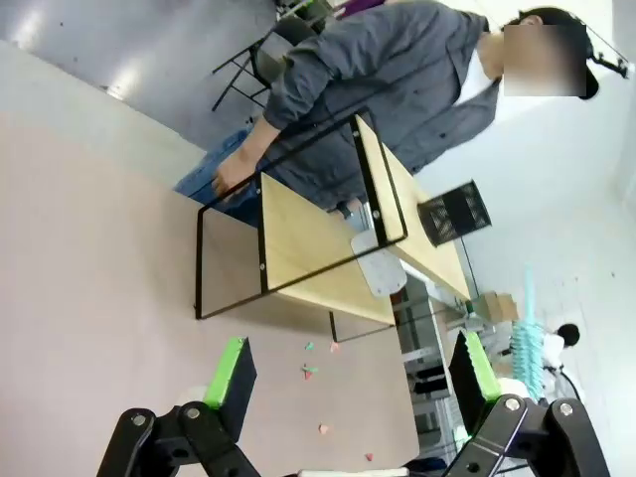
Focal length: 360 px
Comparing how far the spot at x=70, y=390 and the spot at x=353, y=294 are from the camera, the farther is the spot at x=353, y=294.
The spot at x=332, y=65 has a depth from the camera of 23 in.
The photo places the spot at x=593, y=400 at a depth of 94 in.
